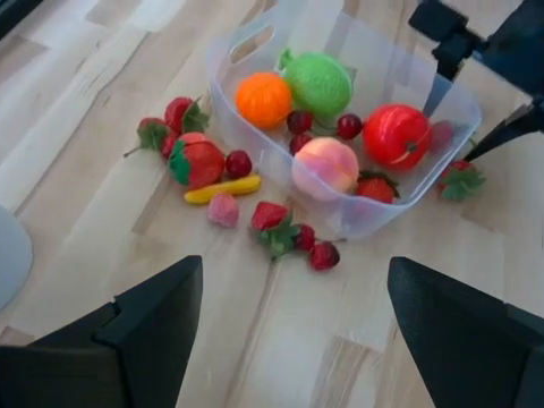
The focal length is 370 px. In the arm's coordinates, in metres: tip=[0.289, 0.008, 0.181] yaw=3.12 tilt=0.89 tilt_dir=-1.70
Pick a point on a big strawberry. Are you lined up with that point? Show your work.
Big strawberry: pixel (196, 163)
Where the gripper would land if it went straight down: (247, 362)
Error right in the picture: about -0.047 m
Error up in the picture: about 0.141 m
Picture right, in the arm's axes = (cos(yaw), sin(yaw)) = (cos(3.12), sin(3.12)) = (-1.000, 0.022)
Picture up, in the arm's axes = (-sin(yaw), cos(yaw)) = (-0.022, -1.000)
Move = error right * picture right + error up * picture up = -0.047 * (-1.000, 0.022) + 0.141 * (-0.022, -1.000) = (0.044, -0.142) m
Goal = tip + move = (0.289, 0.008) + (0.044, -0.142) = (0.333, -0.134) m
Distance to move = sqrt(0.044^2 + (-0.142)^2) = 0.149 m
Lined up (within 0.02 m)? 0.149 >= 0.02, so no
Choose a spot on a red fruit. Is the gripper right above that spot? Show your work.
Red fruit: pixel (324, 258)
Where the gripper would land if it went straight down: (247, 362)
Error right in the picture: about 0.057 m
Error up in the picture: about 0.074 m
Picture right, in the arm's axes = (cos(yaw), sin(yaw)) = (cos(3.12), sin(3.12)) = (-1.000, 0.022)
Picture up, in the arm's axes = (-sin(yaw), cos(yaw)) = (-0.022, -1.000)
Move = error right * picture right + error up * picture up = 0.057 * (-1.000, 0.022) + 0.074 * (-0.022, -1.000) = (-0.059, -0.073) m
Goal = tip + move = (0.289, 0.008) + (-0.059, -0.073) = (0.230, -0.065) m
Distance to move = sqrt((-0.059)^2 + (-0.073)^2) = 0.094 m
Lined up (within 0.02 m)? 0.094 >= 0.02, so no
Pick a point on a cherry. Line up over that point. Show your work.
Cherry: pixel (299, 119)
Where the gripper would land if it went straight down: (247, 362)
Error right in the picture: about 0.042 m
Error up in the picture: about 0.205 m
Picture right, in the arm's axes = (cos(yaw), sin(yaw)) = (cos(3.12), sin(3.12)) = (-1.000, 0.022)
Picture up, in the arm's axes = (-sin(yaw), cos(yaw)) = (-0.022, -1.000)
Move = error right * picture right + error up * picture up = 0.042 * (-1.000, 0.022) + 0.205 * (-0.022, -1.000) = (-0.047, -0.204) m
Goal = tip + move = (0.289, 0.008) + (-0.047, -0.204) = (0.242, -0.196) m
Distance to move = sqrt((-0.047)^2 + (-0.204)^2) = 0.209 m
Lined up before the move (within 0.02 m)? 0.209 >= 0.02, so no
